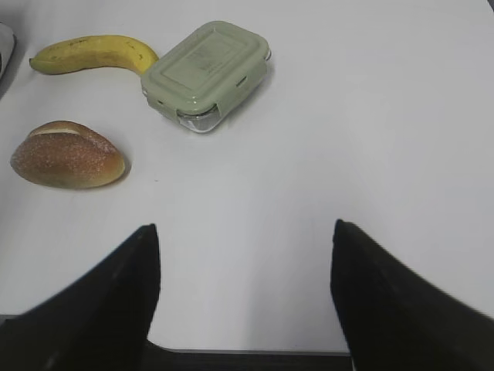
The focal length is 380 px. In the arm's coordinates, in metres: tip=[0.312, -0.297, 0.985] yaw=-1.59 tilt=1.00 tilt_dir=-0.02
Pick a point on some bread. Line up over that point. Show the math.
Bread: pixel (67, 155)
Spot straight below the gripper: (243, 352)
Gap right in the image: about -0.166 m
Gap up in the image: about 0.171 m
Image right, in the arm's axes = (cos(yaw), sin(yaw)) = (cos(-1.59), sin(-1.59)) = (-0.019, -1.000)
Image up, in the arm's axes = (-sin(yaw), cos(yaw)) = (1.000, -0.019)
Move = gap right * image right + gap up * image up = -0.166 * (-0.019, -1.000) + 0.171 * (1.000, -0.019) = (0.174, 0.163) m
Target = tip + move = (0.312, -0.297) + (0.174, 0.163) = (0.486, -0.134) m
Distance to move = sqrt(0.174^2 + 0.163^2) = 0.238 m
Lined up before the move (within 0.02 m)? 0.238 >= 0.02, so no
